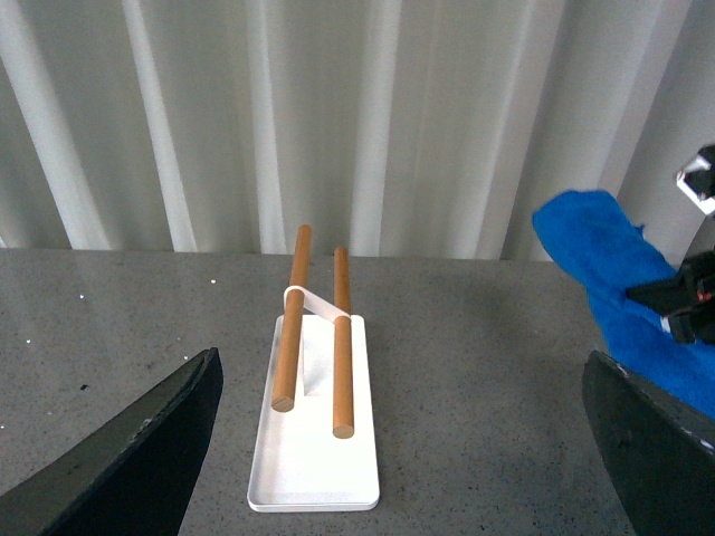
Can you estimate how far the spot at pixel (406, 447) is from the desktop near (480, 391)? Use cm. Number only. 11.5
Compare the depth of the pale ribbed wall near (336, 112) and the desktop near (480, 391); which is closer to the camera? desktop
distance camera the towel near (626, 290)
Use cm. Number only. 31.3
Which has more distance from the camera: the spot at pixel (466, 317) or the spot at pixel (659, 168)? spot at pixel (659, 168)
